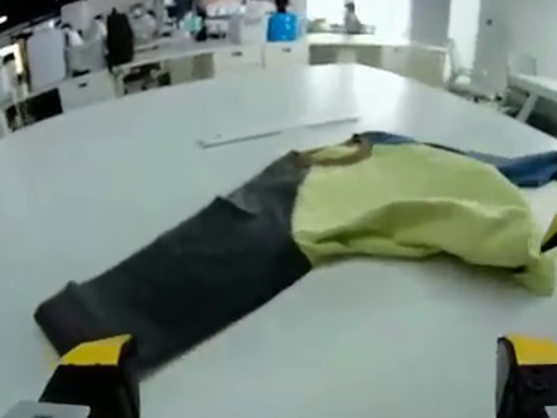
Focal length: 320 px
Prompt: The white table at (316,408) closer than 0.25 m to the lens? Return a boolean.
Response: true

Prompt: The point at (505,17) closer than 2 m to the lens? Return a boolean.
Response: false

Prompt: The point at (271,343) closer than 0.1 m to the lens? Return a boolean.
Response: false

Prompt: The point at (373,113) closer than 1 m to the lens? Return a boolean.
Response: true

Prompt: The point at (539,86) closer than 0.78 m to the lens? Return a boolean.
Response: false

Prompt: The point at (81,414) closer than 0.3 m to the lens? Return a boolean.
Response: true

